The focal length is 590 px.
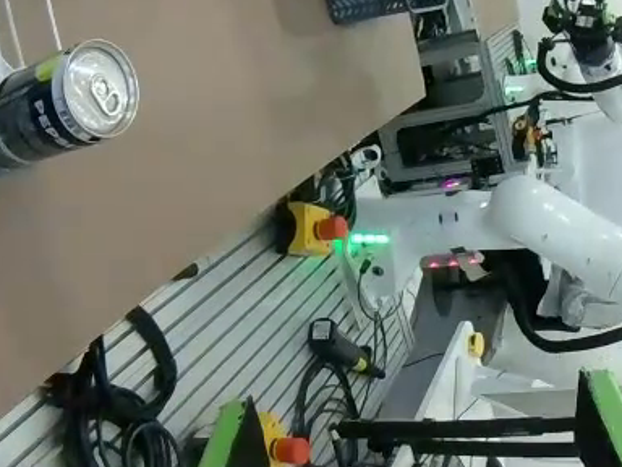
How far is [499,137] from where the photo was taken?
8.552 ft

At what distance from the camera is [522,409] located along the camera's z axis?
42.80 inches

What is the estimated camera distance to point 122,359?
2.119 ft

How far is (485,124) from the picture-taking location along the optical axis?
2.85 meters

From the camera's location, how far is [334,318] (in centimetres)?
104.7

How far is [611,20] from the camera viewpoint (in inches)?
35.97

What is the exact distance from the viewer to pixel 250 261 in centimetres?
86.6

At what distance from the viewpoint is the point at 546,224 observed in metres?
0.88

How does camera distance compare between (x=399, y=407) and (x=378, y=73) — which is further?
(x=399, y=407)

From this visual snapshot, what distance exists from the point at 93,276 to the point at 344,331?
26.45 inches

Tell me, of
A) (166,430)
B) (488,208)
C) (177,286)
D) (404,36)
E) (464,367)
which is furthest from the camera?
(464,367)

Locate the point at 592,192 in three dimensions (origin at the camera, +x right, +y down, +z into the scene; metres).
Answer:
(1.349, -0.196, 2.610)

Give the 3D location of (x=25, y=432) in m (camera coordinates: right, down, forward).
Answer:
(-0.289, 0.195, 0.519)

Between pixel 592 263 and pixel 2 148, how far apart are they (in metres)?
0.84

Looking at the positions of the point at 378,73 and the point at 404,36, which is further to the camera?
the point at 404,36

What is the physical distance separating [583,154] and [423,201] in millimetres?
1894

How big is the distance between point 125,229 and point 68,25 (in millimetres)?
180
